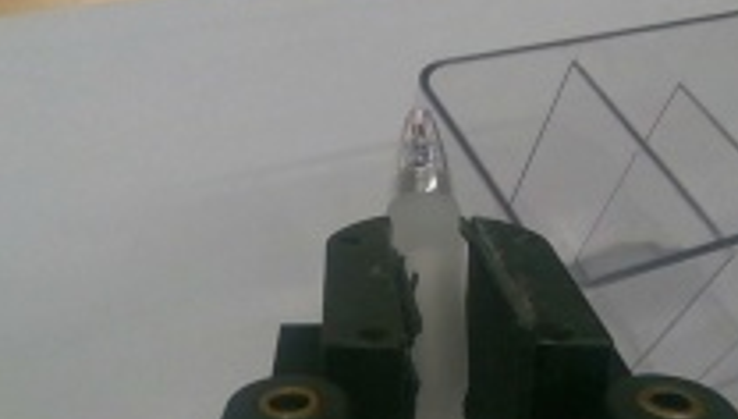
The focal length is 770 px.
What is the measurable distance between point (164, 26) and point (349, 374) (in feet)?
0.899

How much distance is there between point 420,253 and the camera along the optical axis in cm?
10.1

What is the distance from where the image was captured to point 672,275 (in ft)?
0.479

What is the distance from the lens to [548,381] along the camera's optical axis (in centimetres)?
7.8

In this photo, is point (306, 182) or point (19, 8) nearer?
point (306, 182)

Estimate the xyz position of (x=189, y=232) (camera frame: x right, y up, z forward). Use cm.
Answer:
(-6.0, -0.8, 25.6)

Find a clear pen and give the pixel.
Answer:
(420,182)

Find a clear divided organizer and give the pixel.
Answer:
(697, 150)

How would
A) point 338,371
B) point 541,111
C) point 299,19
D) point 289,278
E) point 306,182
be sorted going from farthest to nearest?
point 299,19 > point 306,182 > point 289,278 > point 541,111 > point 338,371

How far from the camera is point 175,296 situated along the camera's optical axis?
238 millimetres

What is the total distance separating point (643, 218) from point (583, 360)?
0.418ft

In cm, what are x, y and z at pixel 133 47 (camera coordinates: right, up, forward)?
(-9.5, 6.4, 31.2)

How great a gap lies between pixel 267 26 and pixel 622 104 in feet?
0.590

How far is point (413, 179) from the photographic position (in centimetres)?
10.8

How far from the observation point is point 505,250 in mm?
98

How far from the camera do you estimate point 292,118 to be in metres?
0.299

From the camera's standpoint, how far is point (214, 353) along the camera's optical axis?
227 millimetres

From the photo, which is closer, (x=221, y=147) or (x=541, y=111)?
(x=541, y=111)

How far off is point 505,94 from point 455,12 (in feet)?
0.626
